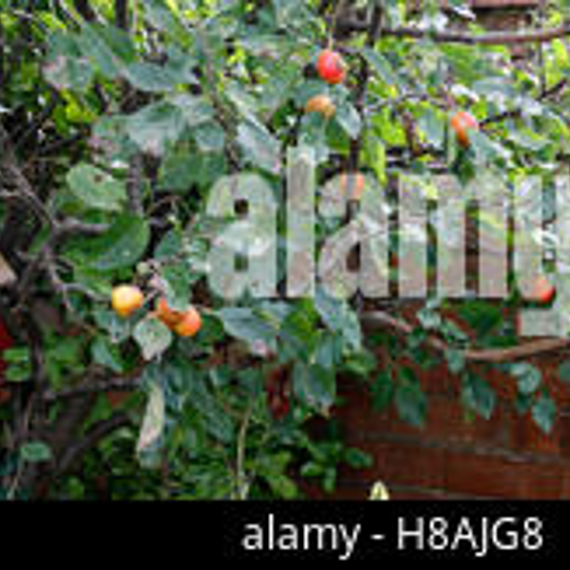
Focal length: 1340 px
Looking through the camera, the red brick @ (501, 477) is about 221 cm away.
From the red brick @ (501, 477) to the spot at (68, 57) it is 123 cm.
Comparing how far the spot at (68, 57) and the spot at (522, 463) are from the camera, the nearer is the spot at (68, 57).
